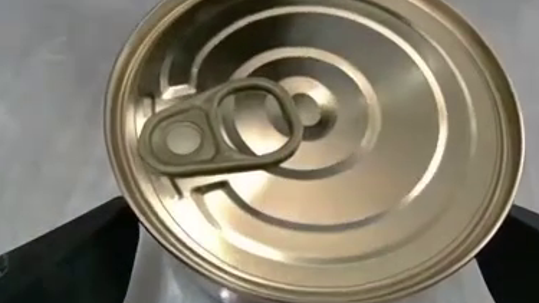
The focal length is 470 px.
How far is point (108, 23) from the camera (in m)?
0.171
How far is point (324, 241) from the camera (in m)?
0.088
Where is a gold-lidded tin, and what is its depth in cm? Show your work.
Pixel: (335, 224)
Opposite edges: (107, 132), (522, 132)
Span in pixels = 522 - 107 = 415 px
Actual span ≈ 8.1 cm
Distance from the camera = focal length · actual span / span in pixels = 470 · 8.1 / 415 = 9.2 cm
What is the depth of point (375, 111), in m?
0.101
